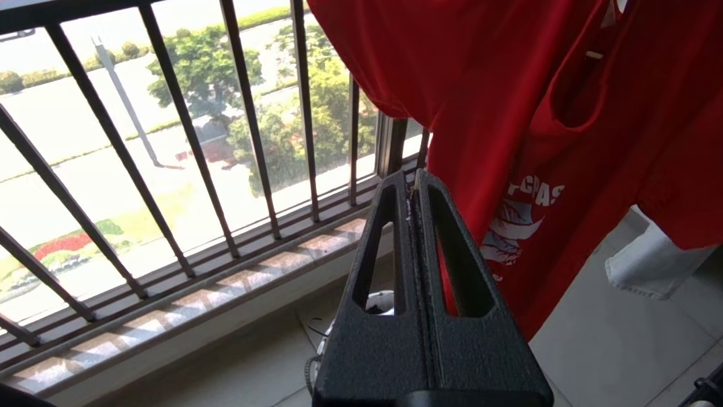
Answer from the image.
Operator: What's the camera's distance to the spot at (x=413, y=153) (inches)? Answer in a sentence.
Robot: The camera sees the spot at (x=413, y=153) at a depth of 57.9 in.
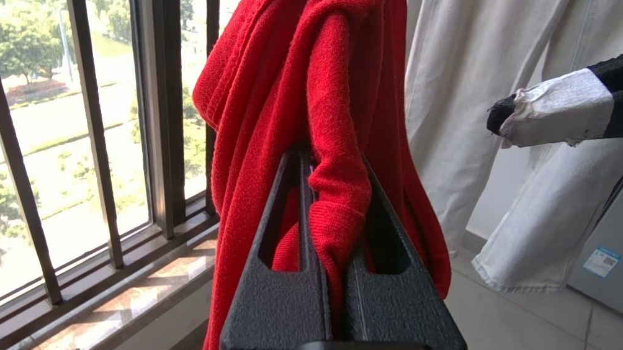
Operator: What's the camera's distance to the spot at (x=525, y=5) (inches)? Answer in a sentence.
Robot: The camera sees the spot at (x=525, y=5) at a depth of 24.9 in.
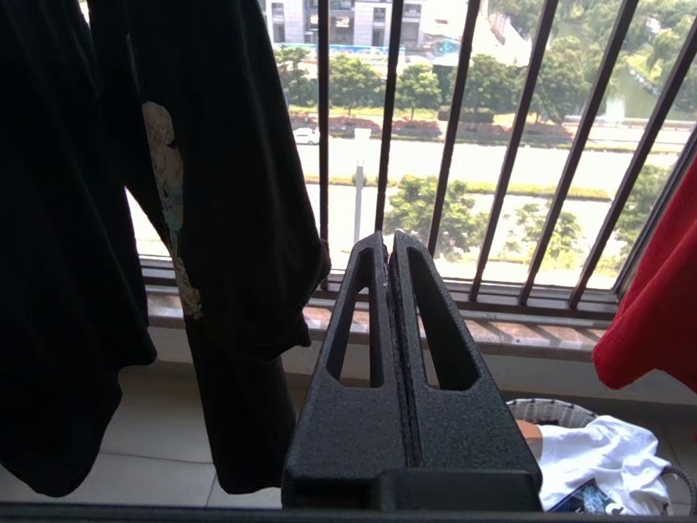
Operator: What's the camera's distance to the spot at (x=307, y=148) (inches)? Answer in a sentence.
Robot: The camera sees the spot at (x=307, y=148) at a depth of 41.2 in.
